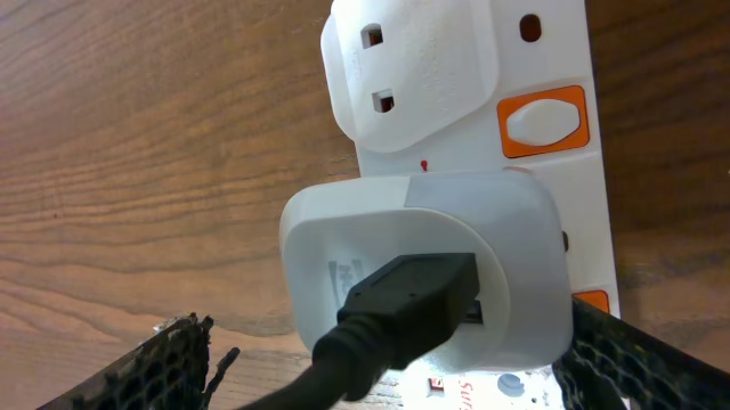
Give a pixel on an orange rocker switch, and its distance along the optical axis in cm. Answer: [546, 123], 9.3 centimeters
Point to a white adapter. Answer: [456, 229]
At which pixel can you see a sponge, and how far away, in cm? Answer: The camera can't see the sponge from here.
